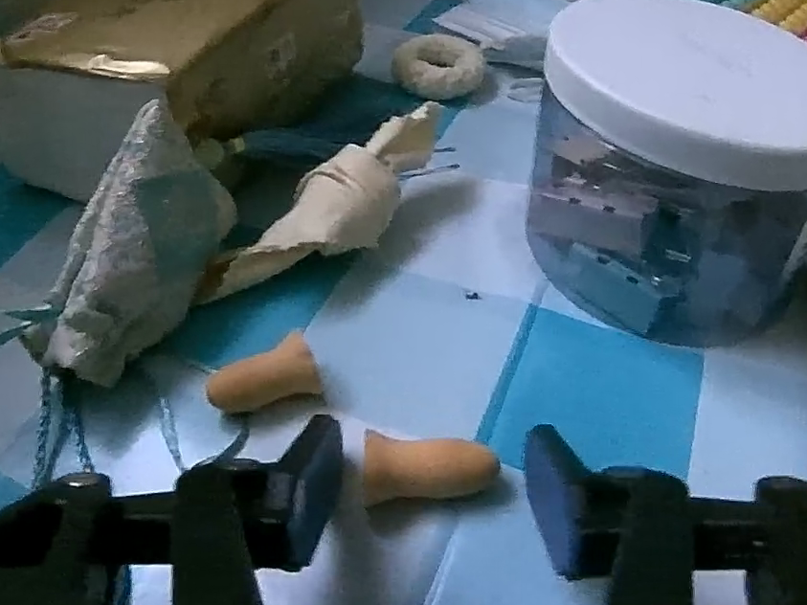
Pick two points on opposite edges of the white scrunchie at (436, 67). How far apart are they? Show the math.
True size ~ 3.9 cm
Opposite edges: (392, 67), (484, 67)
Size in the image = 484 - 392 = 92 px
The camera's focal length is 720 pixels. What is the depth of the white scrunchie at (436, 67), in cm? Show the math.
Distance from the camera = focal length * true size / size in the image = 720 * 3.9 / 92 = 30.5 cm
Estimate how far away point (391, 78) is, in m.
0.305
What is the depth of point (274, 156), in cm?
23.7
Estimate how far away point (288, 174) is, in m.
0.245
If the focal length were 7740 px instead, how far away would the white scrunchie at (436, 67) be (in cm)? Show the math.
Distance from the camera = focal length * true size / size in the image = 7740 * 3.9 / 92 = 328.1 cm
